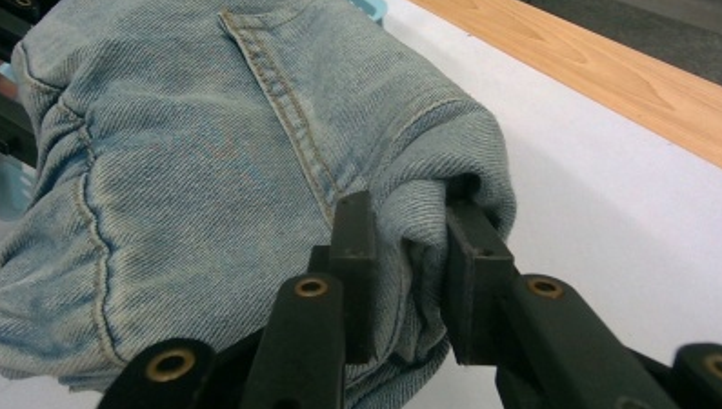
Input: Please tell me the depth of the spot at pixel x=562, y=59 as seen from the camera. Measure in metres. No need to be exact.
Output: approximately 0.37 metres
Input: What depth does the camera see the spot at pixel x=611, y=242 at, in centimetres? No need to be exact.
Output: approximately 24 centimetres
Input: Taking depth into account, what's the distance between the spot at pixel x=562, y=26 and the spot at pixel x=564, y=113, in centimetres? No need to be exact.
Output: approximately 15 centimetres
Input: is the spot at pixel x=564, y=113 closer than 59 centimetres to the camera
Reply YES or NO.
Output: YES
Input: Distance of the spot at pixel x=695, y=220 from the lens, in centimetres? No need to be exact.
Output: approximately 24 centimetres
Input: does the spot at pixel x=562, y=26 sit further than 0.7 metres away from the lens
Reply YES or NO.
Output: NO
